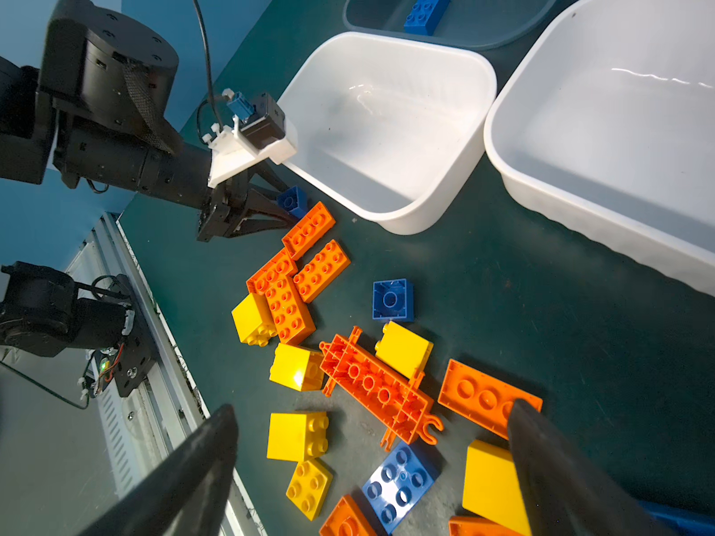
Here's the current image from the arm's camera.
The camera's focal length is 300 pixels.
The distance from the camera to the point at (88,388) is 475 mm.
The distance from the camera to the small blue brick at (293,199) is 380 mm.
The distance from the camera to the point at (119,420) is 422 mm.
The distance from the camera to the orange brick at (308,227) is 352 mm.
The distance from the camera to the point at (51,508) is 432 mm.
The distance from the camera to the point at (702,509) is 168 mm.
